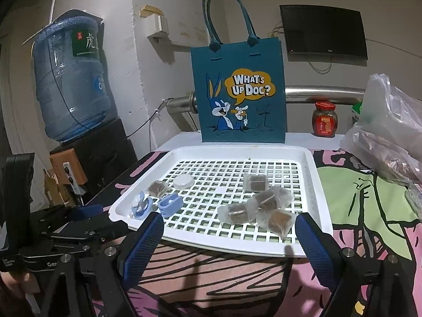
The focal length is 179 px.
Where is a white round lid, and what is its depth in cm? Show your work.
Pixel: (183, 181)
Edge pixels: (173, 184), (194, 178)
Apparent size = sqrt((194 - 173)^2 + (184 - 178)^2) = 22 px
Actual size ≈ 4.0 cm
Distance from the camera = focal length * actual size / apparent size = 179 * 4.0 / 22 = 32.5 cm
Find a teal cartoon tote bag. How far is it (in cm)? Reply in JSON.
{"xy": [240, 97], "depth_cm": 48.0}
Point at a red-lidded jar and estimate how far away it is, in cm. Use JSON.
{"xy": [325, 119], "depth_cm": 45.4}
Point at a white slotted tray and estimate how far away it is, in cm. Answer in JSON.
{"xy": [312, 173], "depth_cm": 26.5}
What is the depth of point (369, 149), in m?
0.29
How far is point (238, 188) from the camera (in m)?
0.30
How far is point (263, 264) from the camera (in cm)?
17.9
